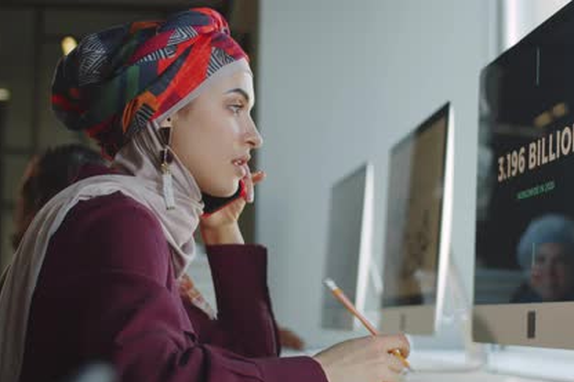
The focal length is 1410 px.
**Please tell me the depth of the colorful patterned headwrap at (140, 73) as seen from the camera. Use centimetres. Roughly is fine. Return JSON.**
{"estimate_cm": 173}

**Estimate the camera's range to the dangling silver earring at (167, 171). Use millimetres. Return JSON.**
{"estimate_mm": 1786}

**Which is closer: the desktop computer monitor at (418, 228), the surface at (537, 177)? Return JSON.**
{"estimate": "surface at (537, 177)"}

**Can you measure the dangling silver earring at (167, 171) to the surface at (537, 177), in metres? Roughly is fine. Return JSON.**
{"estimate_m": 0.48}

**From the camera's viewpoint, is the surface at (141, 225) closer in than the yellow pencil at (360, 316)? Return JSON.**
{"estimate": true}

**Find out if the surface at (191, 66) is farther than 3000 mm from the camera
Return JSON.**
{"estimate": false}

